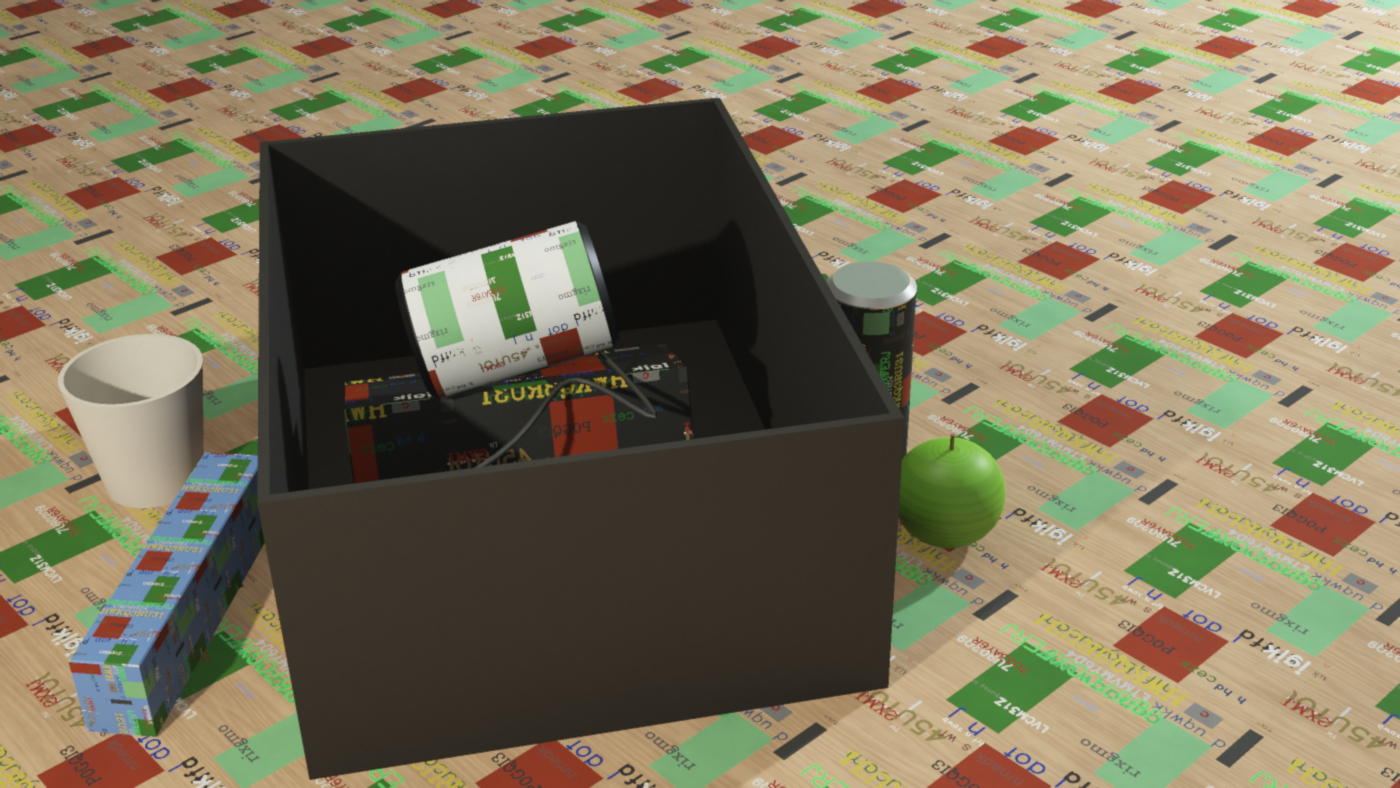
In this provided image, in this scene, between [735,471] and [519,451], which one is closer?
[735,471]

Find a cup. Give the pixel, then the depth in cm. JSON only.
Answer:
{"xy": [142, 432], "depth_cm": 101.5}

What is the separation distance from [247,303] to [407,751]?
51.0 cm

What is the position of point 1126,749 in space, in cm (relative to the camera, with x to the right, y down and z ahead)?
(21.4, 17.9, 86.7)

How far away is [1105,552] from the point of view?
3.289 feet

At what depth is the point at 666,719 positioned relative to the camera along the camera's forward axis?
886mm

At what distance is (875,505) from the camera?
2.758 feet

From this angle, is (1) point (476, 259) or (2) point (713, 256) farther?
(2) point (713, 256)

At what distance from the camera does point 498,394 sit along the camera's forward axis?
97.9 cm

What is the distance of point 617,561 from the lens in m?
0.825

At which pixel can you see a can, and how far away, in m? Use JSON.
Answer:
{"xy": [506, 310], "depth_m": 0.929}

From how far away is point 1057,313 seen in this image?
1.238 meters

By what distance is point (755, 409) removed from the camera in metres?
1.131

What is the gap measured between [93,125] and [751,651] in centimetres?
95.8

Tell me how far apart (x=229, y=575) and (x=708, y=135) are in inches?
16.84

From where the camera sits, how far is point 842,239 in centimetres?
134.0

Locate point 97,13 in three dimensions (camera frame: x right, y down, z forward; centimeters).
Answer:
(-62.7, -39.6, 179.4)

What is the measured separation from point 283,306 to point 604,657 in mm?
332

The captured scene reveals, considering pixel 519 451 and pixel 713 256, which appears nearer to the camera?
pixel 519 451
